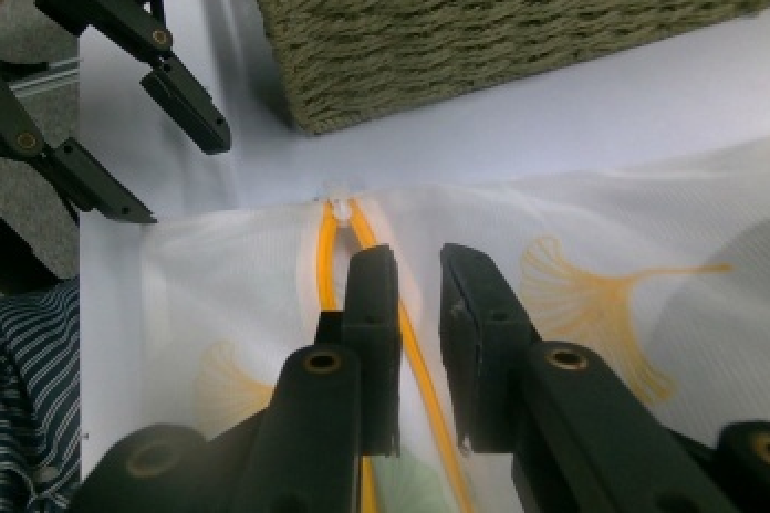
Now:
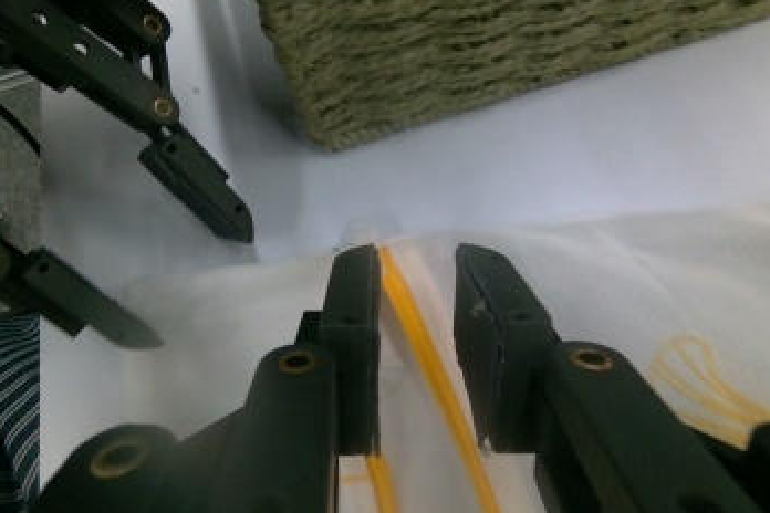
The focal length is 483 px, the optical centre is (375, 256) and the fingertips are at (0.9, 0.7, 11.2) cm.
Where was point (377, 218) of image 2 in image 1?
[347, 181]
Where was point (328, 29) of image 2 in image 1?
[312, 38]
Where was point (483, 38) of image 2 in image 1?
[426, 49]
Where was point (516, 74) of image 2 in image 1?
[453, 78]
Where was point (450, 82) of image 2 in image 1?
[403, 83]
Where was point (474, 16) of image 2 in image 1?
[418, 33]
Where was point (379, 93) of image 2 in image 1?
[350, 89]
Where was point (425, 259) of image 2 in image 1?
[383, 207]
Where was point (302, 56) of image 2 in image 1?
[293, 57]
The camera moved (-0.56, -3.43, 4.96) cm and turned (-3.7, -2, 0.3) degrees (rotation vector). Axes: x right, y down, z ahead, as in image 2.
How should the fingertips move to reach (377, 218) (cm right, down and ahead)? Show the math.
Same point in image 1: (347, 181)
Lens distortion: small
With the camera's turn undone = (347, 181) rotated by (3.7, 2, -0.3) degrees = (363, 149)
Parallax in y = 149 − 218 = -69 px
Pixels from centre = 149 − 256 = -107 px
Depth = (focal length × move down − pixels from centre × move ahead) ÷ parallax = (483 × (-3.43) − (-107) × 4.96) ÷ (-69) = (-1656.69 − (-530.72)) ÷ (-69) = -1125.97 ÷ (-69) = 16.3 cm
Right of the camera = (x − centre x) × depth ÷ focal length = (377 − 375) × 16.3 ÷ 483 = 0.1 cm
Down from the camera = (y − centre y) × depth ÷ focal length = (218 − 256) × 16.3 ÷ 483 = -1.3 cm
From the fingertips = (right, down, depth) − fingertips = (0.1, -1.3, 16.3) − (0.9, 0.7, 11.2) = (-0.8, -2.0, 5.1) cm
Between the fingers? no
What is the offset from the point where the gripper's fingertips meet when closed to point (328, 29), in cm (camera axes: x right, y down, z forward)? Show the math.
Same point in image 1: (312, 38)
Lens distortion: small
With the camera's turn undone = (312, 38) rotated by (3.7, 2, -0.3) degrees = (326, 1)
Parallax in y = 1 − 29 = -28 px
Pixels from centre = 1 − 256 = -255 px
Depth = (focal length × move down − pixels from centre × move ahead) ÷ parallax = (483 × (-3.43) − (-255) × 4.96) ÷ (-28) = (-1656.69 − (-1264.8)) ÷ (-28) = -391.89 ÷ (-28) = 14.0 cm
Right of the camera = (x − centre x) × depth ÷ focal length = (328 − 375) × 14.0 ÷ 483 = -1.4 cm
Down from the camera = (y − centre y) × depth ÷ focal length = (29 − 256) × 14.0 ÷ 483 = -6.6 cm
From the fingertips = (right, down, depth) − fingertips = (-1.4, -6.6, 14.0) − (0.9, 0.7, 11.2) = (-2.3, -7.3, 2.8) cm
Between the fingers? no
